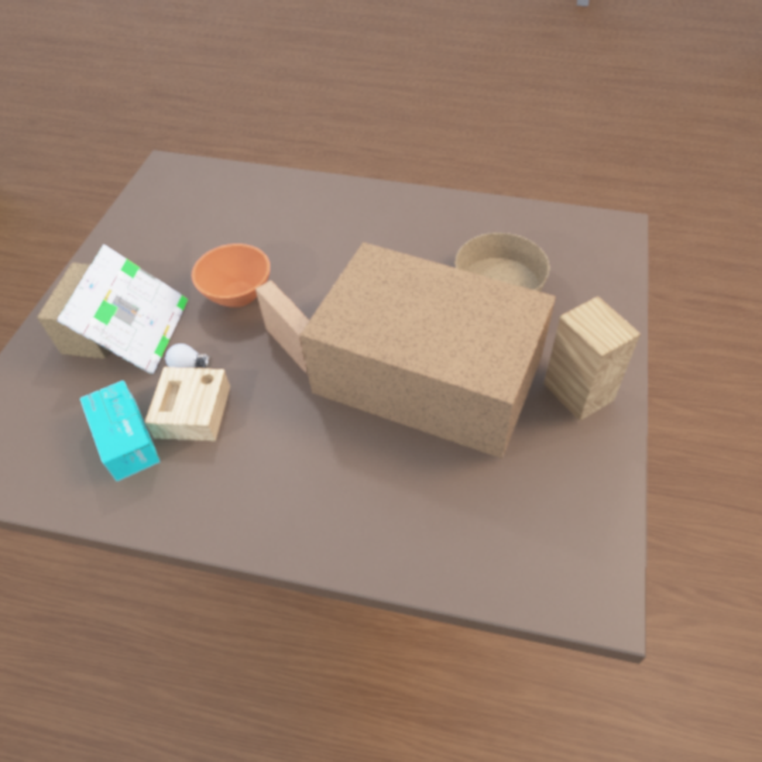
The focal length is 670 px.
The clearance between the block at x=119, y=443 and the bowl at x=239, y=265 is 6 inches.
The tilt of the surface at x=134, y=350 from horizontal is 45 degrees.
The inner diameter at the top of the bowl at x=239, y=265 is 4 inches.
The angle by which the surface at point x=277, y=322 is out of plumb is 1 degree.
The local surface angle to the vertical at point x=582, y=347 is 1 degree.
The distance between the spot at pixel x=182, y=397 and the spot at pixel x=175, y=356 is 3 inches.
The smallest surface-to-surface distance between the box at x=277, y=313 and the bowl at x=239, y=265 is 1 inch.
